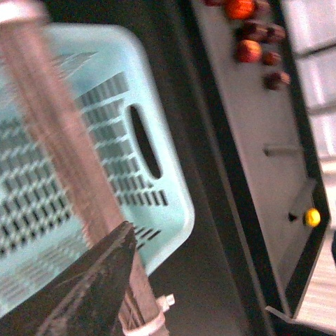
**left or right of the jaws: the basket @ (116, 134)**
Left

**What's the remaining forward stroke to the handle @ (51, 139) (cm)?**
6.9 cm

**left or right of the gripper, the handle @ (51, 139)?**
Left

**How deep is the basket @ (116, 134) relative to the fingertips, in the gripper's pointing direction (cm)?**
30.5 cm

